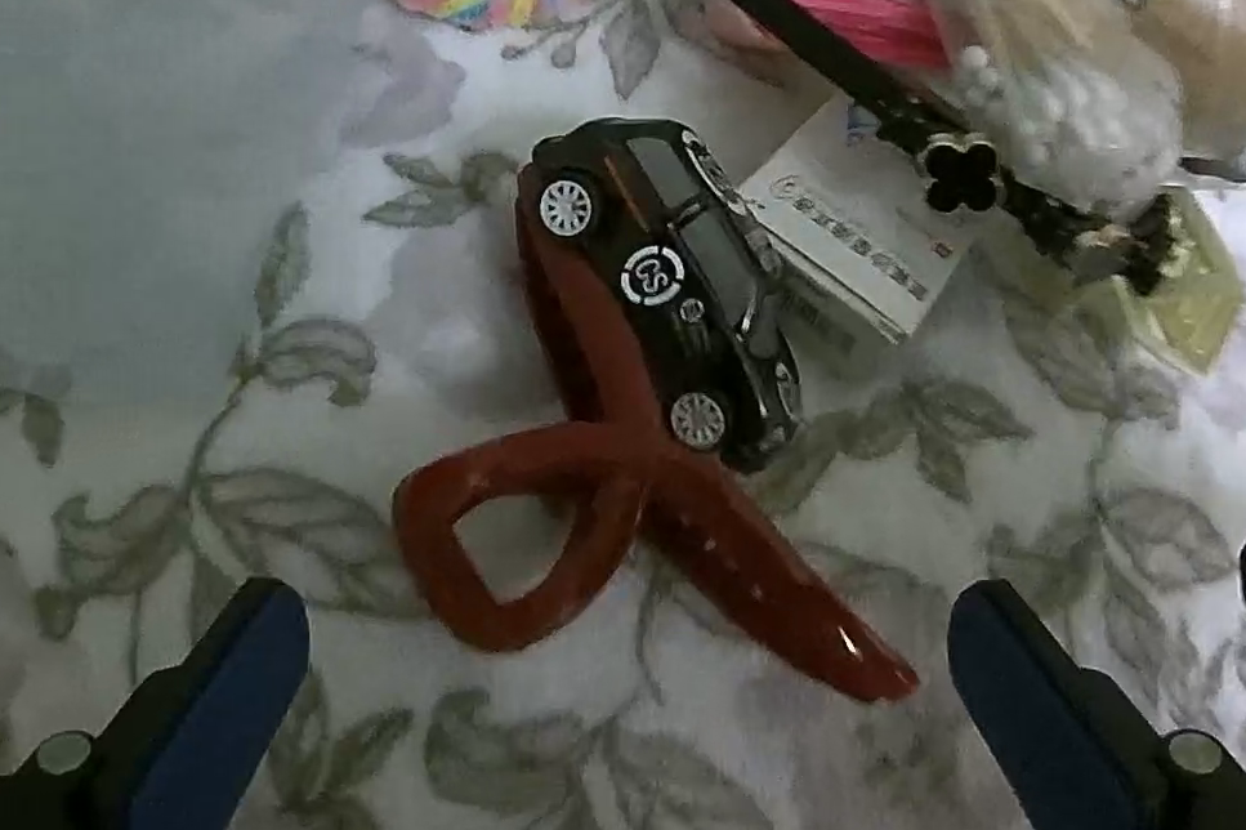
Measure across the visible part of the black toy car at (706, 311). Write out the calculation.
Real span ≈ 6.7 cm
Edge pixels: (586, 123), (788, 440)
Span in pixels = √((788 - 586)² + (440 - 123)²) = 376 px
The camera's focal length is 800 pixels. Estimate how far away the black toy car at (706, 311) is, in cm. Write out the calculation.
Depth = focal length × real span / span in pixels = 800 × 6.7 / 376 = 14.3 cm
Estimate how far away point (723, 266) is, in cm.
13.1
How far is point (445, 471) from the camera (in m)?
0.134
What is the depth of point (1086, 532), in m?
0.166
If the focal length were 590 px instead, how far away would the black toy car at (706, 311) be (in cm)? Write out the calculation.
Depth = focal length × real span / span in pixels = 590 × 6.7 / 376 = 10.5 cm
